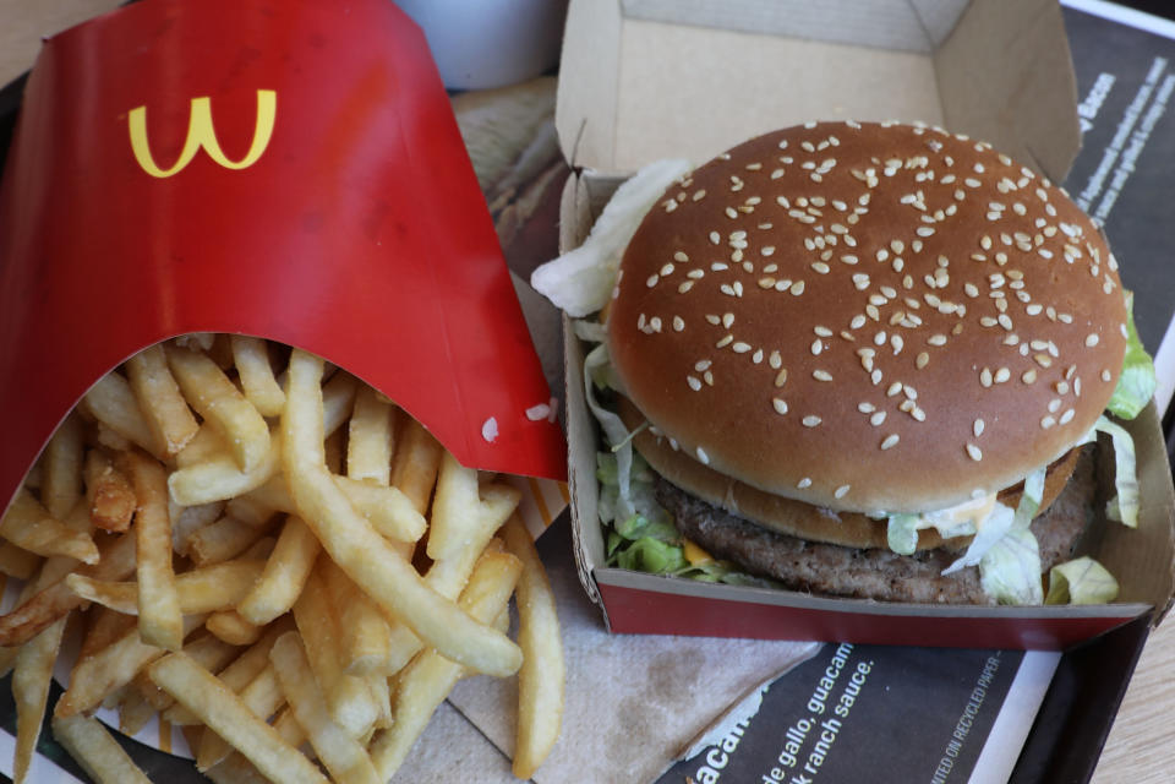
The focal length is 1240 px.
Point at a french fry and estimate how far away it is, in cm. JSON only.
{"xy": [370, 543], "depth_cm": 20.8}
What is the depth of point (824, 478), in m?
0.22
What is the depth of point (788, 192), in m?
0.24
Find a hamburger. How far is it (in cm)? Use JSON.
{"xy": [862, 363], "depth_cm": 21.6}
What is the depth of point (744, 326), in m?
0.22
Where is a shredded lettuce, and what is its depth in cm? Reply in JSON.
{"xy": [605, 243], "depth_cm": 27.4}
